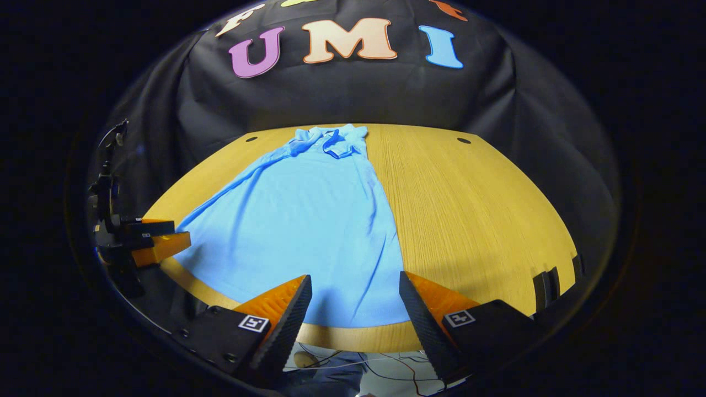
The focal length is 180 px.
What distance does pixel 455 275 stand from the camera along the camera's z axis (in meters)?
0.168

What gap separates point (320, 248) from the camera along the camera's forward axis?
0.214 m

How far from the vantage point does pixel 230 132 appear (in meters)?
0.654

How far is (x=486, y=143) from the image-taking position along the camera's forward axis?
1.746 feet

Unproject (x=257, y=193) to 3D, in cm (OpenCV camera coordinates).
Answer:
(-18.7, -2.1, 30.7)

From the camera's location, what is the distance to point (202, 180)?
1.293 feet

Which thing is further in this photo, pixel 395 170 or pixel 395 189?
pixel 395 170

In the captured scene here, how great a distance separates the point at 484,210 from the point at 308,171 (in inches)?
14.06

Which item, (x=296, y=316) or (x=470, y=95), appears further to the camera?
(x=470, y=95)

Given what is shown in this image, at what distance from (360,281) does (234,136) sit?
924 millimetres

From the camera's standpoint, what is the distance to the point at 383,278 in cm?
17.8

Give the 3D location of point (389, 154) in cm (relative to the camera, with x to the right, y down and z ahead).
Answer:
(9.2, -14.0, 43.0)

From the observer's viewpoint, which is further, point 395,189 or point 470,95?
point 470,95

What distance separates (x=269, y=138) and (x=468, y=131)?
34.89 inches

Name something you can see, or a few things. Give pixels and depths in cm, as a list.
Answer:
- shirt (308, 225): 24.4 cm
- table (485, 220): 23.0 cm

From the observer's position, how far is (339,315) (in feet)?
0.484

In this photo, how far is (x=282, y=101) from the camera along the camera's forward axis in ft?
1.981

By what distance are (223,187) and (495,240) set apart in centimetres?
55.7
